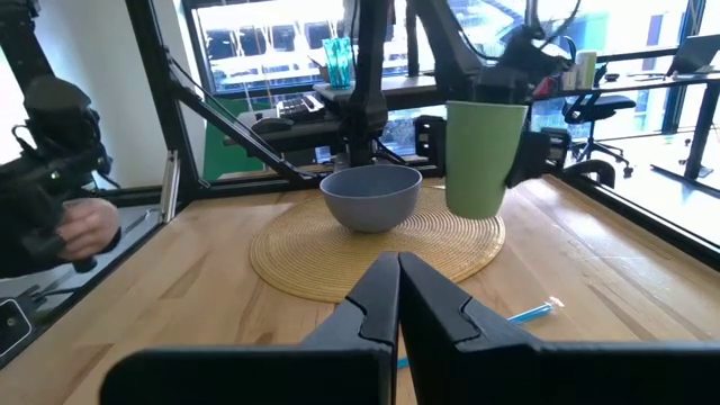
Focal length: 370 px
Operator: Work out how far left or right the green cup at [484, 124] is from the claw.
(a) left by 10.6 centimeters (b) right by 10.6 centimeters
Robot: b
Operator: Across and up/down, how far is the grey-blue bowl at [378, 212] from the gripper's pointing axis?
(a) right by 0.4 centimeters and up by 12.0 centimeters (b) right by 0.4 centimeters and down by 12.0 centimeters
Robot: b
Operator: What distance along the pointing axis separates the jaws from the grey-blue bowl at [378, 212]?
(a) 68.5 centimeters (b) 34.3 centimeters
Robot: b
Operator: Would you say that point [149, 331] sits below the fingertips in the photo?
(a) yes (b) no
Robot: a
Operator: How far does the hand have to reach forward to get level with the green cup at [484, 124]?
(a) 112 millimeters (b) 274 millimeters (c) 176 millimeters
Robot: b
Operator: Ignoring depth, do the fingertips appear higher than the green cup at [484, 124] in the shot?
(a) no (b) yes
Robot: a
